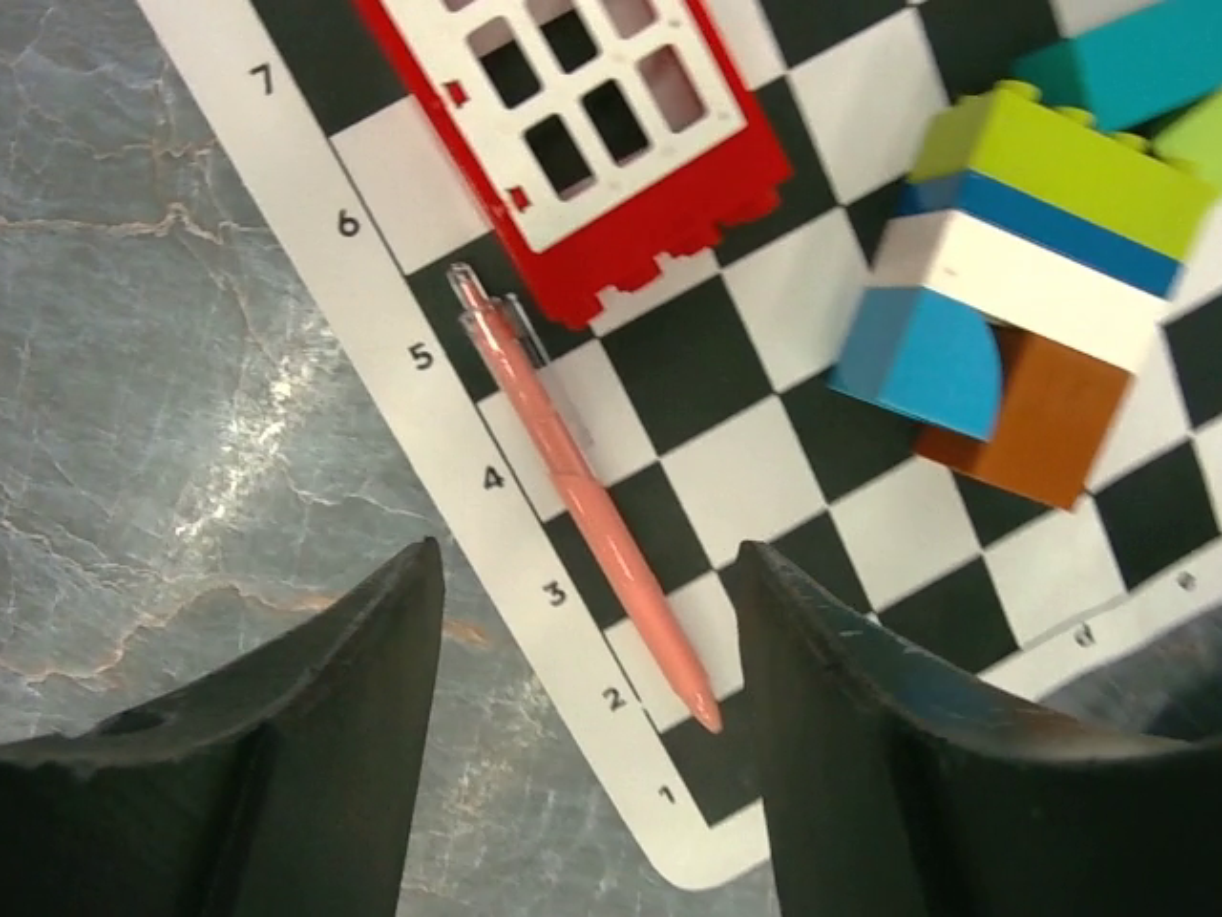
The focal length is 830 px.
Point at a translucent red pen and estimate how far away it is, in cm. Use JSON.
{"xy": [489, 325], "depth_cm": 20.5}
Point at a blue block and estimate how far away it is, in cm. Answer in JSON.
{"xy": [917, 367], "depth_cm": 19.8}
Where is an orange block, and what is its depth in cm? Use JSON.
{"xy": [1062, 386], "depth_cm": 20.4}
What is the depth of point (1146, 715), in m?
0.267
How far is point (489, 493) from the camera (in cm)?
22.2
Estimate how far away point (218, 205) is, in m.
0.200
